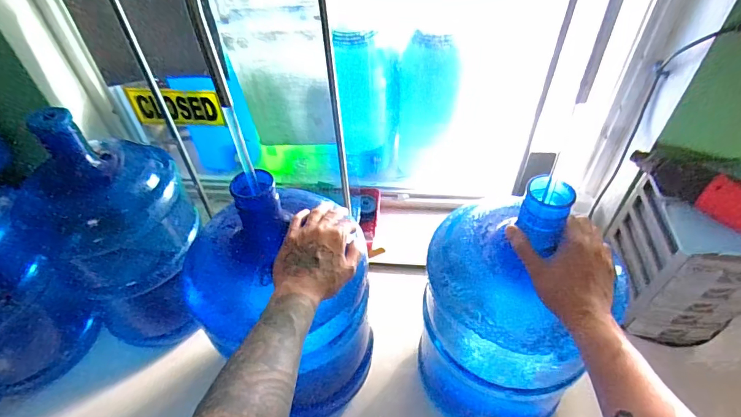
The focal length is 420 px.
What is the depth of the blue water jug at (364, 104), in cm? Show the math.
Endpoints: (362, 30), (378, 179)
Actual size ≈ 36.7 cm
Size in pixels = sqrt((378 - 362)^2 + (179 - 30)^2) = 150 px
Distance = focal length * actual size / size in pixels = 420 * 36.7 / 150 = 102.8 cm
